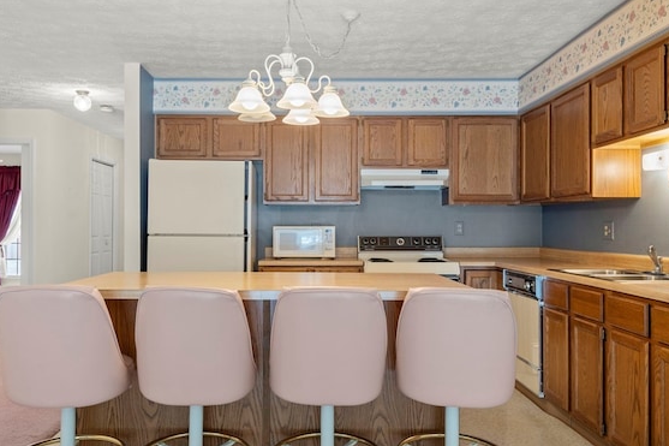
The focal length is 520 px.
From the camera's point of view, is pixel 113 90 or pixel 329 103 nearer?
pixel 329 103

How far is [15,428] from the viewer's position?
9.51ft

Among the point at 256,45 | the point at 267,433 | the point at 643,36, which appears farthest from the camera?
the point at 256,45

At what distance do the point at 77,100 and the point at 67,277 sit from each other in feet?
7.72

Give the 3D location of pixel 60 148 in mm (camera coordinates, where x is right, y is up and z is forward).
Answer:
(-3148, 856, 5846)

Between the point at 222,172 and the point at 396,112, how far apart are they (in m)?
1.62

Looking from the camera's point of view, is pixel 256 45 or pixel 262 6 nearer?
pixel 262 6

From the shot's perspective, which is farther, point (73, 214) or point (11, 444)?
point (73, 214)

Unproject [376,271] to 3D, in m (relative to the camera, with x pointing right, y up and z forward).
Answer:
(0.34, -0.39, 4.24)

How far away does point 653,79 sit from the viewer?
2.66 meters

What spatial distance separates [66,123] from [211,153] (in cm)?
257

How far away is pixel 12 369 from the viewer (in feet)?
6.01

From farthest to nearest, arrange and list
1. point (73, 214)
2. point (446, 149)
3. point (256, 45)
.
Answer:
1. point (73, 214)
2. point (446, 149)
3. point (256, 45)

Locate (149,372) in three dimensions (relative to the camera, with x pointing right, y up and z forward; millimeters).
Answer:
(-674, -542, 1862)

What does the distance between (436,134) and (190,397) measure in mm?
3354

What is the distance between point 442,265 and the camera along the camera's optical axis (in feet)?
13.6

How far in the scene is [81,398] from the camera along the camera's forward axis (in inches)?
72.9

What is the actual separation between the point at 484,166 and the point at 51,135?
460 cm

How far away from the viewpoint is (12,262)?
8863 millimetres

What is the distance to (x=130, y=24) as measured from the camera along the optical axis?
10.6 ft

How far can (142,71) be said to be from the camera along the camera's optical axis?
4100mm

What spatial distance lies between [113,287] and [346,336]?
3.22ft

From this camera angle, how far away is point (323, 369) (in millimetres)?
1835
